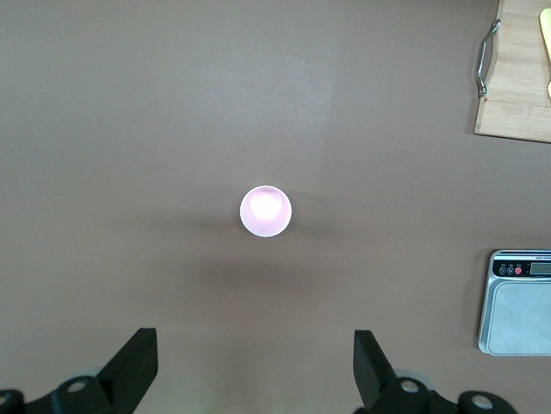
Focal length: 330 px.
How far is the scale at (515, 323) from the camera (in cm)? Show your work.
Actual size ≈ 20.1 cm
Edges: (514, 250), (514, 355)
Size in pixels = 355 - 250 = 105 px
Distance = focal length · actual size / size in pixels = 330 · 20.1 / 105 = 63.2 cm
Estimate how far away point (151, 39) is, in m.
0.509
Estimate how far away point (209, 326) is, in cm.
60.3
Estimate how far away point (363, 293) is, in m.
0.609
